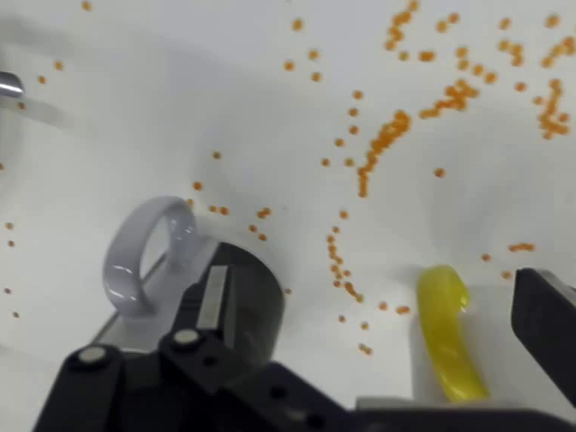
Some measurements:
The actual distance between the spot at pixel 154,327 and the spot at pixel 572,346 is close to 16 centimetres.
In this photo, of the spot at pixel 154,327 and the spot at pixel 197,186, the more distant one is the spot at pixel 197,186.
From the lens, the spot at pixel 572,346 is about 13 centimetres away.
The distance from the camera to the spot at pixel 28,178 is 30 centimetres.
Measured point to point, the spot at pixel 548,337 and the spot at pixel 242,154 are 17 centimetres apart.
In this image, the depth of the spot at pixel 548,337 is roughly 14 centimetres.
